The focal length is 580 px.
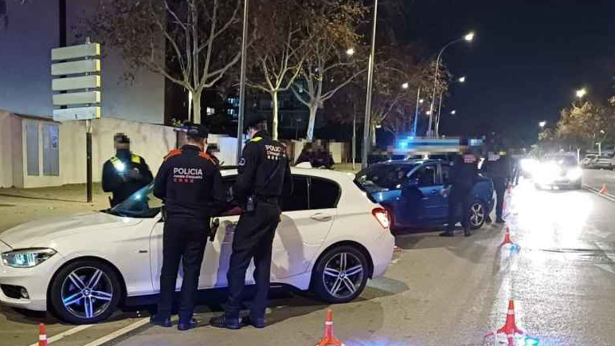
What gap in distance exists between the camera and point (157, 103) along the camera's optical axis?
28.9m

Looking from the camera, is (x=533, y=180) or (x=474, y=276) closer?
(x=474, y=276)

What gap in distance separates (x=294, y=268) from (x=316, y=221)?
1.79ft

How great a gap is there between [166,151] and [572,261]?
19.0 metres

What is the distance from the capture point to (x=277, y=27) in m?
22.4

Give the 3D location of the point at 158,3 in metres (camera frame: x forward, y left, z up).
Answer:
(20.77, 5.29, 5.99)

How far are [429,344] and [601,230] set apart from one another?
8.58 m

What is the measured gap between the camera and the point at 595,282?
7.31 meters

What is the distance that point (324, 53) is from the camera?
1087 inches

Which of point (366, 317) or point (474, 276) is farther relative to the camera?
point (474, 276)

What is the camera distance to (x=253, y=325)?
544cm

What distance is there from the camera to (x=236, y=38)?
75.1ft

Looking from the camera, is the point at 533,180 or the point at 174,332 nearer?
the point at 174,332

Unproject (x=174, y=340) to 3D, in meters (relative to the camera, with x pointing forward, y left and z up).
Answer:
(5.05, 1.15, -1.45)

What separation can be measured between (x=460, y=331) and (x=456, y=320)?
14.2 inches

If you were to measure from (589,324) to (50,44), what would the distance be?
953 inches

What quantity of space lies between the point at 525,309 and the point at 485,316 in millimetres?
567

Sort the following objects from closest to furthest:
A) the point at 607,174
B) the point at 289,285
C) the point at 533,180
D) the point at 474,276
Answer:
the point at 289,285 < the point at 474,276 < the point at 533,180 < the point at 607,174

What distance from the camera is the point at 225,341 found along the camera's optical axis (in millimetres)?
5015

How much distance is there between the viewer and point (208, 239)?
5642 millimetres

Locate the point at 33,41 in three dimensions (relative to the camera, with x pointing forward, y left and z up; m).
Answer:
(24.04, 11.20, 5.36)

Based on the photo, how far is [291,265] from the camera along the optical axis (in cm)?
601

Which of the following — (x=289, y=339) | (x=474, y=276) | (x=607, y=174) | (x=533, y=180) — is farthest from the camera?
(x=607, y=174)
